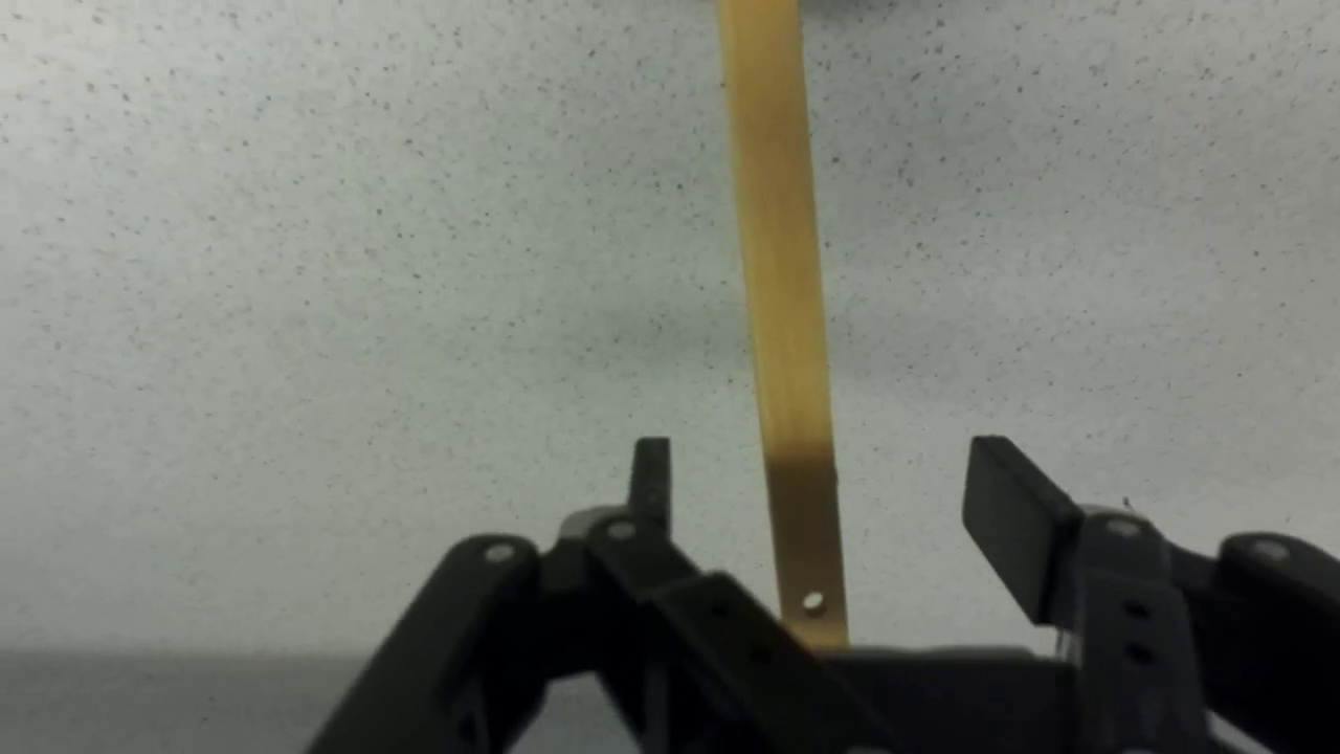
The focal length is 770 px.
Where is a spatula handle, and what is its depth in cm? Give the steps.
Position in the image: (783, 262)
Edge pixels: (750, 326), (824, 319)
Apparent size = sqrt((824 - 750)^2 + (326 - 319)^2) = 74 px
Physical size: about 1.4 cm
Distance from the camera = focal length * physical size / apparent size = 770 * 1.4 / 74 = 14.6 cm
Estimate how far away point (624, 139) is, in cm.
26.3
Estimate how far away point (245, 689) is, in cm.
46.0
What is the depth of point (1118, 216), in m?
0.289
